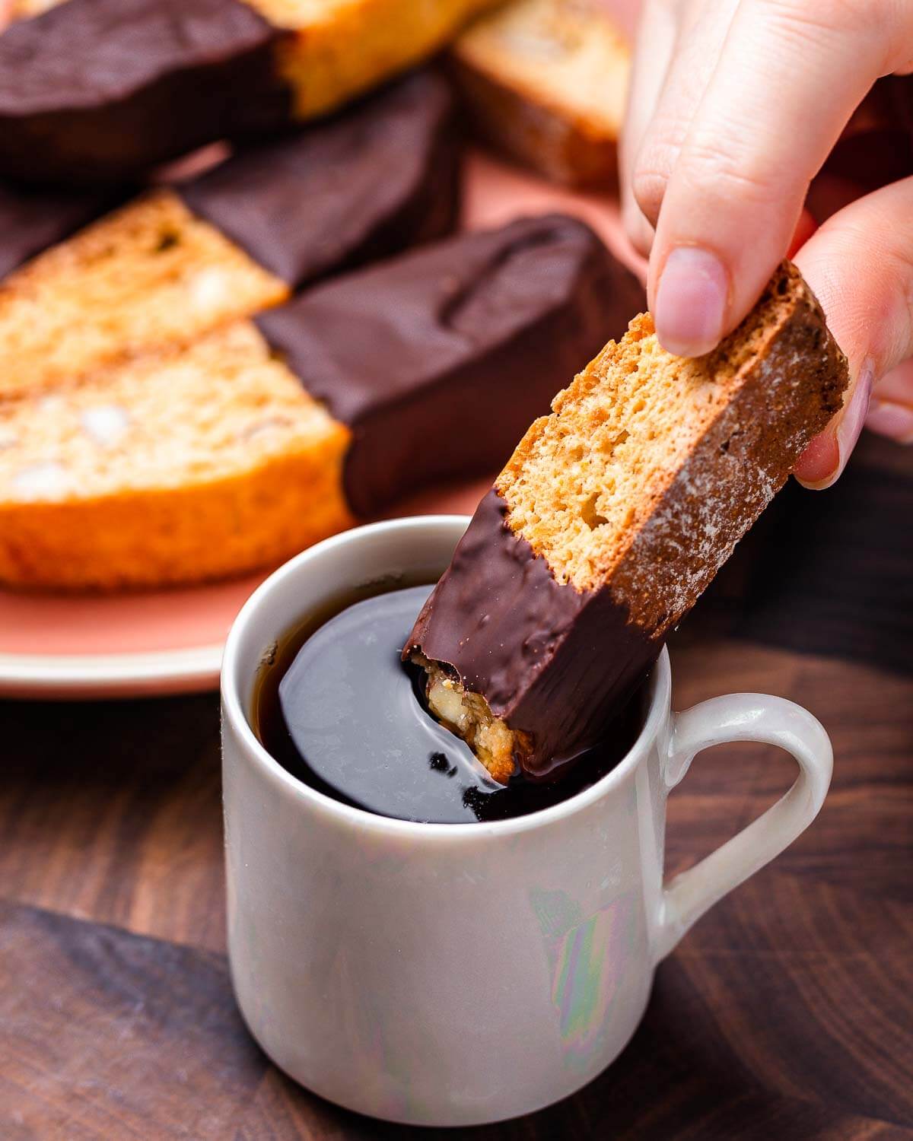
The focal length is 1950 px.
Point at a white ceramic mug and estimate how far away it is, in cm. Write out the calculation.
Location: (463, 899)
Opposite edges: (230, 908), (806, 826)
Apparent span = sqrt((806 - 230)**2 + (908 - 826)**2) = 582 px
True span ~ 8.4 cm
Distance from the camera = focal length * true span / apparent span = 1950 * 8.4 / 582 = 28.1 cm
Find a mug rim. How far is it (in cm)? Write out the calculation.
Location: (394, 823)
Opposite edges: (226, 652), (616, 785)
Apparent span = sqrt((616 - 226)**2 + (785 - 652)**2) = 412 px
True span ~ 5.7 cm
Distance from the camera = focal length * true span / apparent span = 1950 * 5.7 / 412 = 27.0 cm
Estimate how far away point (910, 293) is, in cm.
32.8
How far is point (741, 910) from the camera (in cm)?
34.0
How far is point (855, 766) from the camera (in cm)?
36.3
